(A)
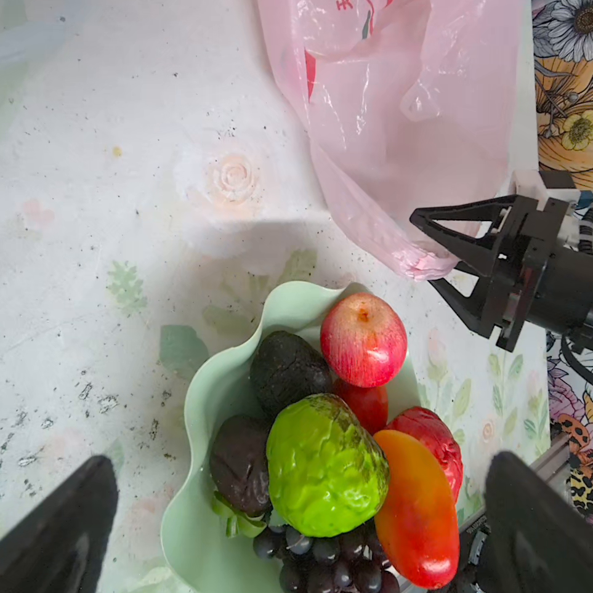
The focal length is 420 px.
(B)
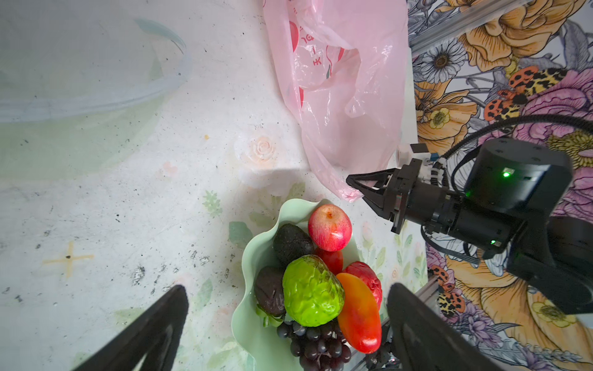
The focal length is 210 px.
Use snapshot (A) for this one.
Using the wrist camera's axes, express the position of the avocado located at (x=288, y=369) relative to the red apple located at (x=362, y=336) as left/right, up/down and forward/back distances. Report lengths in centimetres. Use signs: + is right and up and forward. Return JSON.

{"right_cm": -5.0, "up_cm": -2.3, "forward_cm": 0.9}

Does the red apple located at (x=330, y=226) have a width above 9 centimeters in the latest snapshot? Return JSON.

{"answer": false}

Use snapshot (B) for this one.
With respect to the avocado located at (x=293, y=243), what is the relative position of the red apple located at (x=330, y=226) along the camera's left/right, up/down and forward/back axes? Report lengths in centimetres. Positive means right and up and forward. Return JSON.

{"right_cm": 4.9, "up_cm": 2.6, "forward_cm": -1.1}

